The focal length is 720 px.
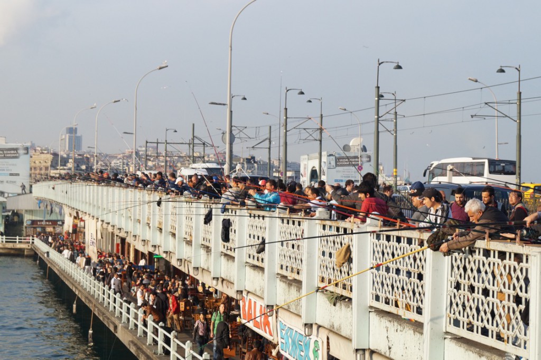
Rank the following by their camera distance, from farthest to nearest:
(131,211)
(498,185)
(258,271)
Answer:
(131,211), (258,271), (498,185)

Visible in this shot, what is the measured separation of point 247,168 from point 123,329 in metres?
51.3

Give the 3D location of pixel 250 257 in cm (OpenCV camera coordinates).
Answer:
(-39, 150, 1387)

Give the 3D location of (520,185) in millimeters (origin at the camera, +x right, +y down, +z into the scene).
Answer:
(2455, 55, 7035)

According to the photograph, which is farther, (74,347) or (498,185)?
(74,347)

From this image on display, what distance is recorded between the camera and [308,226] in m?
10.3

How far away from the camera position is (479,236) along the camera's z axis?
20.8ft

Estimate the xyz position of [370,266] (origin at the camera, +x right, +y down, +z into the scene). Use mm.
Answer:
(1216, 1049, 8688)

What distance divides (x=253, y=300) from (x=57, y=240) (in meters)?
48.2

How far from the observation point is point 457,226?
19.0ft

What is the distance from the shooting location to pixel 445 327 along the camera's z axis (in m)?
7.13

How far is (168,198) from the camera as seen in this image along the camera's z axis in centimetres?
2000

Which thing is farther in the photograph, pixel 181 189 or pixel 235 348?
pixel 235 348

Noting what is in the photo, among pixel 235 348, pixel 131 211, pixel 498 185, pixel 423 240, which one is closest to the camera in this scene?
pixel 423 240

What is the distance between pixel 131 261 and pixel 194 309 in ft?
53.2

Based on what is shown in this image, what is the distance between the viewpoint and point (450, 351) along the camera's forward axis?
7.05 metres

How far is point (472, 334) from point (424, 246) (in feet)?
3.22

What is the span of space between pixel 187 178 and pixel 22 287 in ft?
75.7

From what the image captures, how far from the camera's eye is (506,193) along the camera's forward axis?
2044 cm

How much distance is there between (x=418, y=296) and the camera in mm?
7543

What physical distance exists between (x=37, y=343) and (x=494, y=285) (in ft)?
98.6

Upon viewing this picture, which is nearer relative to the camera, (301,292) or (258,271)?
(301,292)

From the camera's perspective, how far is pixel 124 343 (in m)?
23.9
